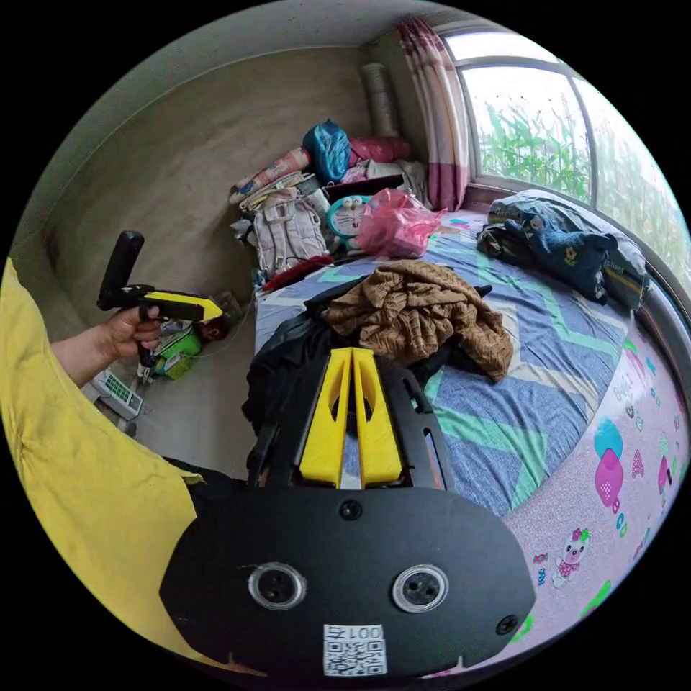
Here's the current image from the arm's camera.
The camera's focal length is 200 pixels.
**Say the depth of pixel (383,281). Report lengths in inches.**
Looks like 16.3 in.

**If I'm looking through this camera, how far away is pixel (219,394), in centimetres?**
Pixel (219,394) sits about 148.0 cm away.

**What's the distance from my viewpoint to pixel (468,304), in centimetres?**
About 39.0 cm.

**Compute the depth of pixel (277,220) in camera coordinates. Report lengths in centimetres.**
Approximately 85.9 cm.

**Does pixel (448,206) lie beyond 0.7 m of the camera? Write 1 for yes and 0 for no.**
1

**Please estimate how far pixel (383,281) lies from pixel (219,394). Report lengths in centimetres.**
They're about 165.0 cm apart.

